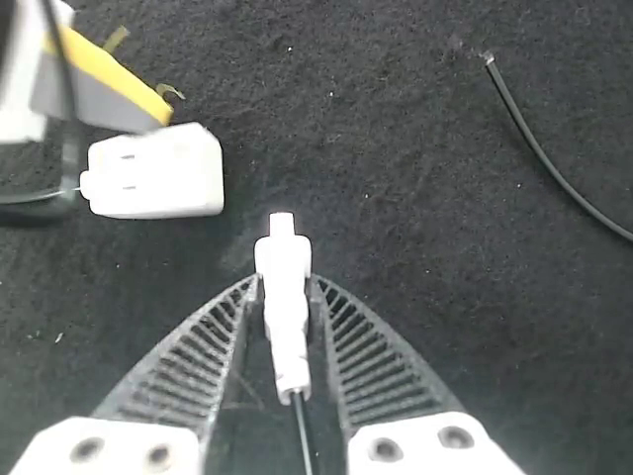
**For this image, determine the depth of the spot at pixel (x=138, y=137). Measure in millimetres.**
170

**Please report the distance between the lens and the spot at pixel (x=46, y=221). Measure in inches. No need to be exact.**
8

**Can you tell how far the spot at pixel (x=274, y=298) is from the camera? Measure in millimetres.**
122

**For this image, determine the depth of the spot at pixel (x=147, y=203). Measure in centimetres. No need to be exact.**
17

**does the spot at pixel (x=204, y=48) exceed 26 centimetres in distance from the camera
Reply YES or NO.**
NO

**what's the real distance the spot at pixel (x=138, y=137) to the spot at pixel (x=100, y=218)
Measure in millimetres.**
44

